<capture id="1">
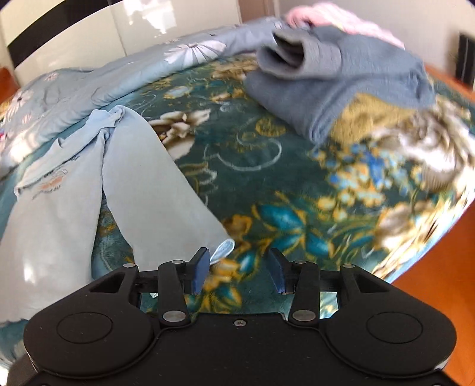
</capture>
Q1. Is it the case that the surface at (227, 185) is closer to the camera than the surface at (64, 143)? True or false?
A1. true

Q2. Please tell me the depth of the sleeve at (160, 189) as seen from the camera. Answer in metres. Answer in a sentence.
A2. The picture puts the sleeve at (160, 189) at a depth of 0.228 metres.

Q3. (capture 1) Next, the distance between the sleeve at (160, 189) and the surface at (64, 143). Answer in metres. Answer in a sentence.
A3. A string stretched from the sleeve at (160, 189) to the surface at (64, 143) would measure 0.462 metres.

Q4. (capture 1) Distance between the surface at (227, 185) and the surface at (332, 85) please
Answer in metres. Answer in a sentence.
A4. From the surface at (227, 185) to the surface at (332, 85) it is 0.147 metres.

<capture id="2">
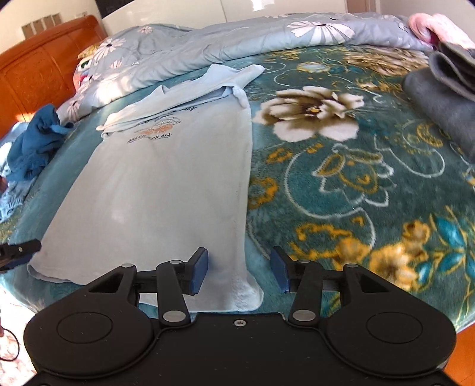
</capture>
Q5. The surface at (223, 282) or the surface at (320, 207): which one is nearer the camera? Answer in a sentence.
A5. Of the surface at (320, 207) and the surface at (223, 282), the one nearer the lens is the surface at (223, 282).

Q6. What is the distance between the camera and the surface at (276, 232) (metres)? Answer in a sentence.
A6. In camera coordinates, the surface at (276, 232) has a depth of 0.176 metres.

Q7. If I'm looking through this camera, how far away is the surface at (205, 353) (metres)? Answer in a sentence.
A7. The camera is separated from the surface at (205, 353) by 0.043 metres.

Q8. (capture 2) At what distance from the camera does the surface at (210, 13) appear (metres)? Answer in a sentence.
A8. As far as I can tell, the surface at (210, 13) is 1.321 metres from the camera.

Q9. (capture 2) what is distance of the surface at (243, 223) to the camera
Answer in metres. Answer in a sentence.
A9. Relative to the camera, the surface at (243, 223) sits at a depth of 0.186 metres.

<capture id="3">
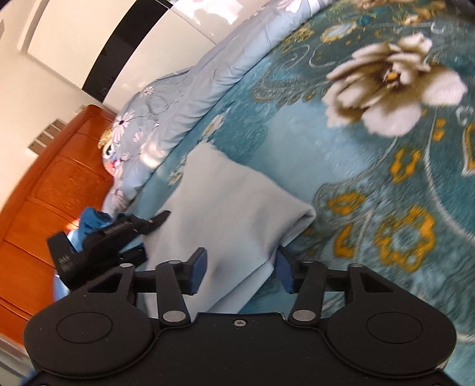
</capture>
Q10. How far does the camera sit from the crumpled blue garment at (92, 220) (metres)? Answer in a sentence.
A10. The camera is separated from the crumpled blue garment at (92, 220) by 0.530 metres.

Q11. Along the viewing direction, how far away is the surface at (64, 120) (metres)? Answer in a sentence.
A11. The depth of the surface at (64, 120) is 1.282 metres.

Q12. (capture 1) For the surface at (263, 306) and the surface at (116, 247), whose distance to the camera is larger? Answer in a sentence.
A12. Of the surface at (263, 306) and the surface at (116, 247), the one with the larger depth is the surface at (116, 247).

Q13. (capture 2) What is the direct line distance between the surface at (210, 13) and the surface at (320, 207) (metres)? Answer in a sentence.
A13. The direct distance between the surface at (210, 13) and the surface at (320, 207) works out to 1.915 metres.

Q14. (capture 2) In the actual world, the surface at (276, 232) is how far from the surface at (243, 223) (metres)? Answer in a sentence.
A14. In the real scene, the surface at (276, 232) and the surface at (243, 223) are separated by 0.029 metres, point to point.

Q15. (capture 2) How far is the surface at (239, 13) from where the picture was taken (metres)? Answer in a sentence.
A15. As far as I can tell, the surface at (239, 13) is 1.327 metres from the camera.

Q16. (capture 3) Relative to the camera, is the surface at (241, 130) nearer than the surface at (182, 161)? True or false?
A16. true

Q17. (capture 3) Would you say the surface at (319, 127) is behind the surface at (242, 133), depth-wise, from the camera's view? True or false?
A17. false

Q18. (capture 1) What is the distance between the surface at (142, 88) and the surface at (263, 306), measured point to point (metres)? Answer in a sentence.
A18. As the crow flies, the surface at (142, 88) to the surface at (263, 306) is 0.658 metres.

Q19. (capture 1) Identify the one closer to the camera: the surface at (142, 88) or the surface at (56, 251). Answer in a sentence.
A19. Of the surface at (142, 88) and the surface at (56, 251), the lower depth value goes to the surface at (56, 251).

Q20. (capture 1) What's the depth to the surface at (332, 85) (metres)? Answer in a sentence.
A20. From where the picture was taken, the surface at (332, 85) is about 0.184 metres away.

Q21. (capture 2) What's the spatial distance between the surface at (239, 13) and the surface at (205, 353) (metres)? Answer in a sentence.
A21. The 3D distance between the surface at (239, 13) and the surface at (205, 353) comes to 1.997 metres.

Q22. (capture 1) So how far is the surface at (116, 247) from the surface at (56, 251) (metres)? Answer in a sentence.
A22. The Euclidean distance from the surface at (116, 247) to the surface at (56, 251) measures 0.106 metres.

